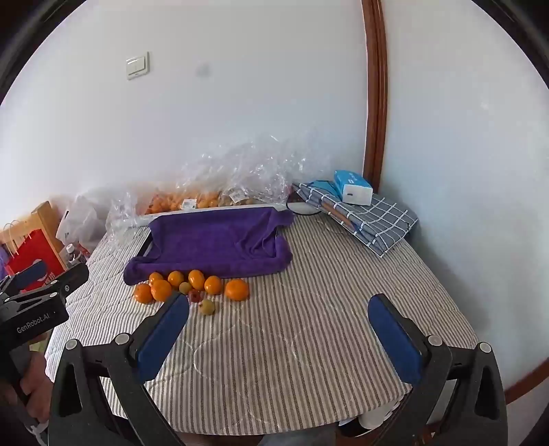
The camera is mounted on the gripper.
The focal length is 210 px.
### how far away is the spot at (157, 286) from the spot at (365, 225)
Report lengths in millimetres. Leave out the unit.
456

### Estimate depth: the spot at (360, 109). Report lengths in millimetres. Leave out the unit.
626

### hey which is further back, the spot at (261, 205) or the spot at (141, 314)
spot at (261, 205)

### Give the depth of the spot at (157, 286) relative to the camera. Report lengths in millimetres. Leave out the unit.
339

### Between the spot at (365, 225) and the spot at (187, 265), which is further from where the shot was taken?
spot at (365, 225)

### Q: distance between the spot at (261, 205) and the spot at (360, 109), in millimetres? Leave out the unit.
507

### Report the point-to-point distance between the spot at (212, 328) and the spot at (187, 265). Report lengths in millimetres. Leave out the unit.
139

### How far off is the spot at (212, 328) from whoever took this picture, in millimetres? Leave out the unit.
314

